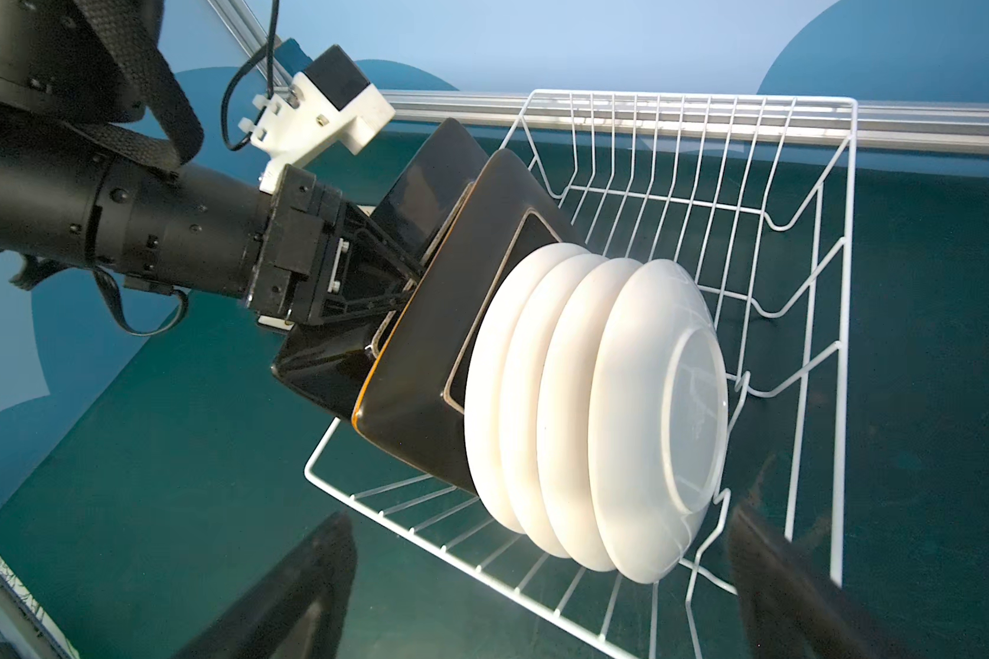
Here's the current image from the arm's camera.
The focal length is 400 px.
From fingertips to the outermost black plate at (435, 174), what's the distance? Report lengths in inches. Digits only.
9.8
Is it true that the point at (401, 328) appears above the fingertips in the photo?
yes
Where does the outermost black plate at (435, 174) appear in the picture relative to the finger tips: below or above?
above
